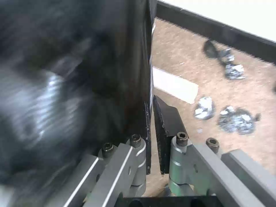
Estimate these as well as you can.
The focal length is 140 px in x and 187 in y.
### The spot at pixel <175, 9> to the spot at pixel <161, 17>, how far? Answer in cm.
6 centimeters

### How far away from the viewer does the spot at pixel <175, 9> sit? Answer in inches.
19 inches

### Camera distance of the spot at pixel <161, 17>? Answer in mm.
523 millimeters

